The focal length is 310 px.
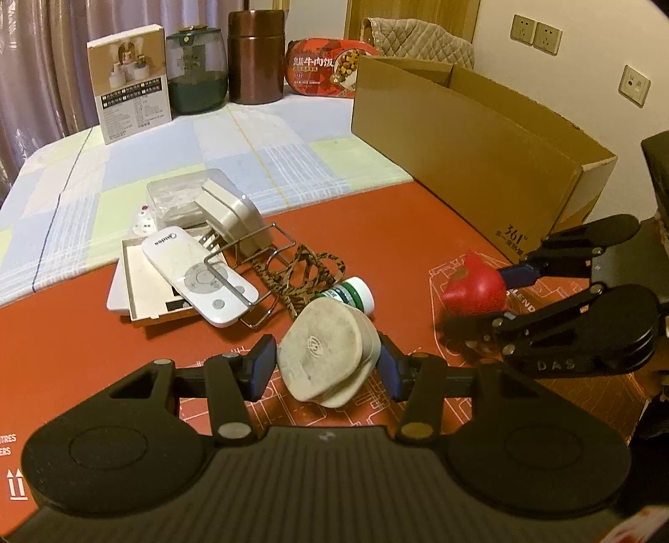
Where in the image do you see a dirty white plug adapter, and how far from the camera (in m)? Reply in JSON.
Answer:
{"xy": [324, 354], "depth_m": 0.134}

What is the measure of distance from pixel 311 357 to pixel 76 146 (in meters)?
0.595

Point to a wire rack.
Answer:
(259, 267)

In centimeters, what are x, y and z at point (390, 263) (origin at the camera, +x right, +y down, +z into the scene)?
(5.6, -0.2, 27.6)

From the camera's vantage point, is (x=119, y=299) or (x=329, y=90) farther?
(x=329, y=90)

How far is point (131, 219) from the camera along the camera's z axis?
0.290m

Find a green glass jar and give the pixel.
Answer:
(196, 69)

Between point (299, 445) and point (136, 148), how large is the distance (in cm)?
50.3

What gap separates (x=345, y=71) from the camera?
0.555 metres

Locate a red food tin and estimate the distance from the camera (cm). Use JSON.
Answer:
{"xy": [321, 69], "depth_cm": 54.9}

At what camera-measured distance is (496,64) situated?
746mm

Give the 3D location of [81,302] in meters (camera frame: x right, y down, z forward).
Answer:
(-0.218, 0.032, 0.213)

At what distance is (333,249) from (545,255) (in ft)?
0.590

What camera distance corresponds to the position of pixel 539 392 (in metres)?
0.067

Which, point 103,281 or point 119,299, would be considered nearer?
point 119,299

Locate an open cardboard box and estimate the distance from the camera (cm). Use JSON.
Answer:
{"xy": [472, 150], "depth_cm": 28.0}

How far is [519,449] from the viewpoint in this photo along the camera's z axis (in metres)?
0.047

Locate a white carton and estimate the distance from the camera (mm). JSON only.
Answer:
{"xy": [129, 79], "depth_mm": 364}

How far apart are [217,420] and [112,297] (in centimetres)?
19.6

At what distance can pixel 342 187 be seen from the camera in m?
0.352

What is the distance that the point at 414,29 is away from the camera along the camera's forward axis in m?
0.616

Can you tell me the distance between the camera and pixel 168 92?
1.417 ft

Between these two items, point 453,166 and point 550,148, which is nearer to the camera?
point 550,148
